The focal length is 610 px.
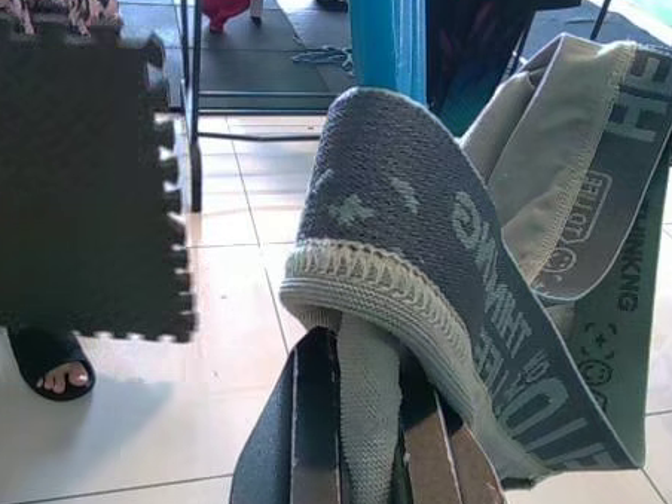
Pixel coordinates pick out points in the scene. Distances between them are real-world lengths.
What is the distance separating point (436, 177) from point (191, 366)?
41.15 inches

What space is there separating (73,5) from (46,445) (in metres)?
0.647

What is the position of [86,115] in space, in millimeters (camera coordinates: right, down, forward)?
(-261, -143, 625)

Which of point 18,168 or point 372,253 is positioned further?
point 18,168

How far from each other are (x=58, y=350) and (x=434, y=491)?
40.34 inches

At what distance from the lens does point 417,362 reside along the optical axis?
80 millimetres

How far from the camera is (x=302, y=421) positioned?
0.243ft

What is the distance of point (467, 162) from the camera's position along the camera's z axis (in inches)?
3.83

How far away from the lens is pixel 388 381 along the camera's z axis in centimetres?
7.7

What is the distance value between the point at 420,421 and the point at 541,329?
0.227 feet

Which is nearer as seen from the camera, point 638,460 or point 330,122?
point 330,122

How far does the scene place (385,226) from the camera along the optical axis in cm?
8.9

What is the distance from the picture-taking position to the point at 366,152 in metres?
0.090

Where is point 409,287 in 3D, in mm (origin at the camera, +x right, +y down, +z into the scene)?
(10, 5, 83)

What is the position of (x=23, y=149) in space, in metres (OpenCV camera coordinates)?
(-0.341, -0.112, 0.646)

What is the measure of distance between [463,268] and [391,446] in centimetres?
3.3

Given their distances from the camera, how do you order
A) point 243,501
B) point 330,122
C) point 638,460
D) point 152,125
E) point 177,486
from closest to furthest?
point 243,501
point 330,122
point 638,460
point 152,125
point 177,486

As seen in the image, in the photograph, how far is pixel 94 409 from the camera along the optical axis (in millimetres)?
973

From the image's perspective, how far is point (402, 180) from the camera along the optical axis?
0.299 ft

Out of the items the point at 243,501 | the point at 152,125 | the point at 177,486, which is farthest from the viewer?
the point at 177,486

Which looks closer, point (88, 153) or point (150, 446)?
point (88, 153)

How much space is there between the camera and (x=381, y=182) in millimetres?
91

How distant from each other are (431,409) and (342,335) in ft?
0.049
